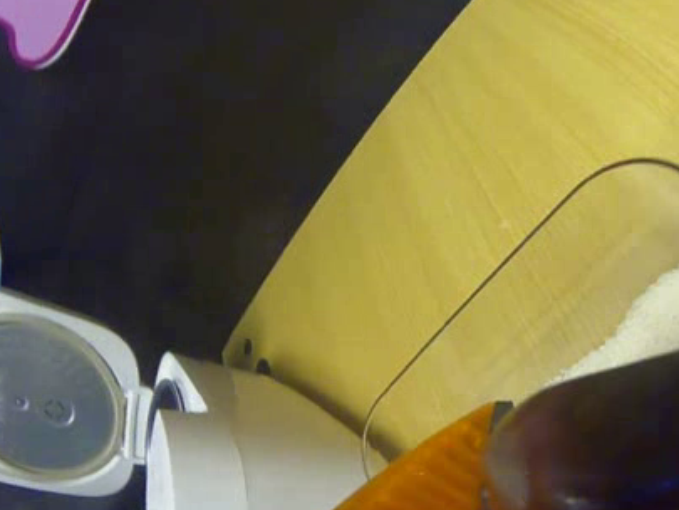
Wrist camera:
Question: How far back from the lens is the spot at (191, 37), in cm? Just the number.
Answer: 40.3

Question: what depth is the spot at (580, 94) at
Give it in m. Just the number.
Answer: 0.340

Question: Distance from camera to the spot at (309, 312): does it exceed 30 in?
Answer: no

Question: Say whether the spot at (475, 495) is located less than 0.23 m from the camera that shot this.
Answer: yes

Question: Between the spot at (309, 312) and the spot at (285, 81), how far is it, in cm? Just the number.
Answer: 26.5

